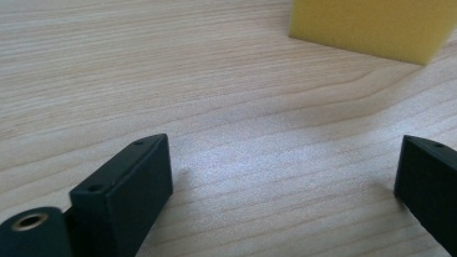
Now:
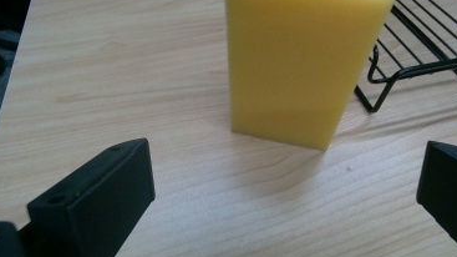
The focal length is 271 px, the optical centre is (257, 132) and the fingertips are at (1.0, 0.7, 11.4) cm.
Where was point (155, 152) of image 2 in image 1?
[183, 60]
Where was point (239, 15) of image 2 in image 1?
out of view
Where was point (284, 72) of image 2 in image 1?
out of view
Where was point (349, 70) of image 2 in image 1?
out of view
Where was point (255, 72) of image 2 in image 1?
out of view
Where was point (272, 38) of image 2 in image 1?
out of view
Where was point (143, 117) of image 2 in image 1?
[167, 17]
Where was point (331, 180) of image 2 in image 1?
[439, 104]
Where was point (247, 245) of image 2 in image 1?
[320, 186]
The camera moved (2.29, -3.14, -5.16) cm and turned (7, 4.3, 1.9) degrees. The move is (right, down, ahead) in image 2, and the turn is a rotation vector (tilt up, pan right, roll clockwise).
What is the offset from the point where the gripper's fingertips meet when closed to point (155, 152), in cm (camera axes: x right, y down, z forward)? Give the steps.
Same point in image 1: (183, 60)
Lens distortion: small
Corrected for the turn = (183, 60) rotated by (-7, -4.3, -1.9) degrees = (161, 96)
Shift in y = 96 - 152 = -56 px
Pixels from centre = 96 - 132 = -36 px
Depth = (focal length × move down - pixels from centre × move ahead) / shift = (271 × (-3.14) - (-36) × (-5.16)) / (-56) = (-850.94 - 185.76) / (-56) = -1036.7 / (-56) = 18.5 cm
Right of the camera = (x - centre x) × depth / focal length = (155 - 257) × 18.5 / 271 = -7.0 cm
Down from the camera = (y - centre y) × depth / focal length = (152 - 132) × 18.5 / 271 = 1.4 cm
From the fingertips = (right, down, depth) - fingertips = (-7.0, 1.4, 18.5) - (1.0, 0.7, 11.4) = (-8.0, 0.7, 7.1) cm
If I closed now, would that point be between the fingertips? no
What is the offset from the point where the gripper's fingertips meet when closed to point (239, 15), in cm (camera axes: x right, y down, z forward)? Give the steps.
Same point in image 1: out of view, so can't triangulate
Depth ≈ 12.1 cm
Right of the camera = (x - centre x) × depth / focal length = (239 - 257) × 12.1 / 271 = -0.8 cm
Down from the camera = (y - centre y) × depth / focal length = (15 - 132) × 12.1 / 271 = -5.2 cm
From the fingertips = (right, down, depth) - fingertips = (-0.8, -5.2, 12.1) - (1.0, 0.7, 11.4) = (-1.8, -5.9, 0.7) cm
If I closed now, would that point be between the fingertips? no
